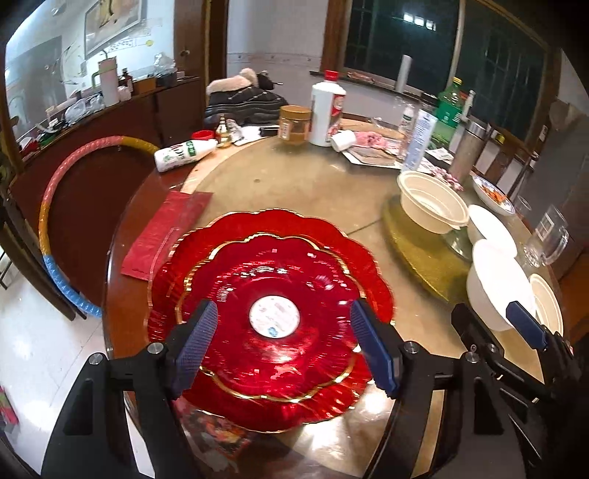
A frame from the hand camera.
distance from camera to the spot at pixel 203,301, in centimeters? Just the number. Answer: 10.6
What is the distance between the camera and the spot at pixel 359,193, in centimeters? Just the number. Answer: 41.8
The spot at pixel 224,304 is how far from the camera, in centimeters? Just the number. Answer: 19.5
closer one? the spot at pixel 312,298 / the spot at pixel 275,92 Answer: spot at pixel 312,298
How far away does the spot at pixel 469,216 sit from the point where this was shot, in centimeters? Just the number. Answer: 29.1
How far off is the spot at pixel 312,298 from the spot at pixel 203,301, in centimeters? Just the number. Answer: 13.1
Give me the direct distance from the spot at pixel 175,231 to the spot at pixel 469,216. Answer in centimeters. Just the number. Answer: 47.3
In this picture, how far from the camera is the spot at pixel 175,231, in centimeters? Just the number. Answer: 29.3
